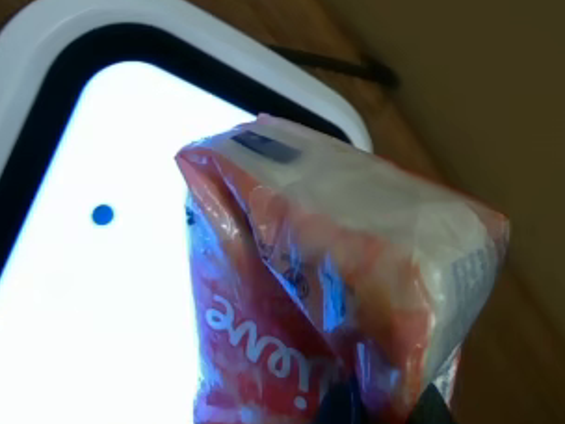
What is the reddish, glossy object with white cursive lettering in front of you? A plastic-wrapped packet
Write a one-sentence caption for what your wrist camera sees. A shiny packet is held close to the camera above a brightly lit white panel with a black border.
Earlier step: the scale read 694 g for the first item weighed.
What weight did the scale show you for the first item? 694 g
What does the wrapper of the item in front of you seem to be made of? Shiny, thin plastic film
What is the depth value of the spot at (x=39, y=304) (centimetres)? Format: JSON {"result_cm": 11.6}
